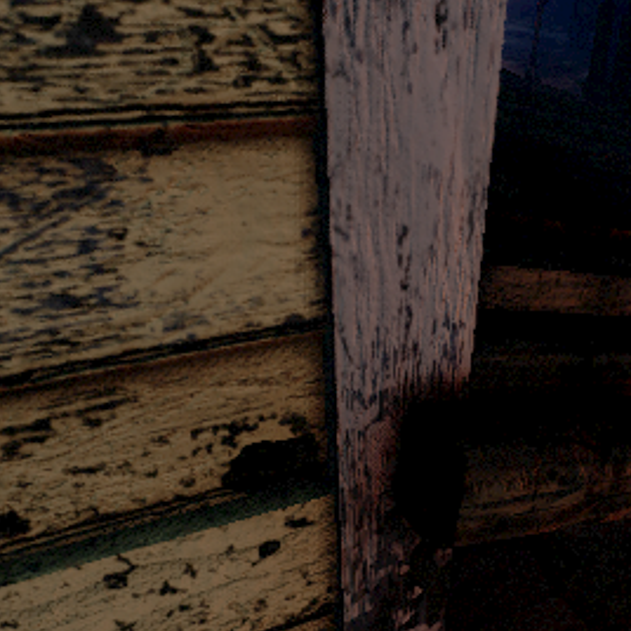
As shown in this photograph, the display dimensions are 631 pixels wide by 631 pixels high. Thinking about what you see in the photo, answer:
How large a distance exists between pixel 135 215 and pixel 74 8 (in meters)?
0.16

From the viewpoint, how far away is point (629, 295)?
101 centimetres

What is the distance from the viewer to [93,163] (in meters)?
0.70

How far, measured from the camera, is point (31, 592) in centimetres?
84

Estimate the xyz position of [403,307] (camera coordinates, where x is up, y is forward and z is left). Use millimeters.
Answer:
(5, 835, -101)

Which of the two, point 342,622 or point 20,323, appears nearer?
point 20,323

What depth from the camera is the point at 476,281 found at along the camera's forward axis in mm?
853

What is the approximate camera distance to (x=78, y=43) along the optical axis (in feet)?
2.14

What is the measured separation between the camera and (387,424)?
90cm

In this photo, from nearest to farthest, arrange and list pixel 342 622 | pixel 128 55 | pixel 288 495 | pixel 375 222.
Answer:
1. pixel 128 55
2. pixel 375 222
3. pixel 288 495
4. pixel 342 622

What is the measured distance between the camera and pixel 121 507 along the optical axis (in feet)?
2.82

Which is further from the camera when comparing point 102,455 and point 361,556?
point 361,556

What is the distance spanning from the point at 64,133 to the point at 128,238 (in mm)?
101

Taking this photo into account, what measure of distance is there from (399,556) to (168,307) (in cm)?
49

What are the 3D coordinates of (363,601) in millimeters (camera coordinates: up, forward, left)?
(-404, 1017, -68)

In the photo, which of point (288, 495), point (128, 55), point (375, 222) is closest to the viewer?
point (128, 55)

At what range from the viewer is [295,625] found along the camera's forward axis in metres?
1.04

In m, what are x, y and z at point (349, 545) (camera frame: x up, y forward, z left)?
(-0.30, 0.95, -0.05)

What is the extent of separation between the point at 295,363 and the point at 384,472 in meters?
0.19

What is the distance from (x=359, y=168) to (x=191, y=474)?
39cm

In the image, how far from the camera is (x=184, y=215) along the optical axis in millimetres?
740

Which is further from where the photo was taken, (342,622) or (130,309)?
(342,622)

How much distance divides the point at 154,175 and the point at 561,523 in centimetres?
59
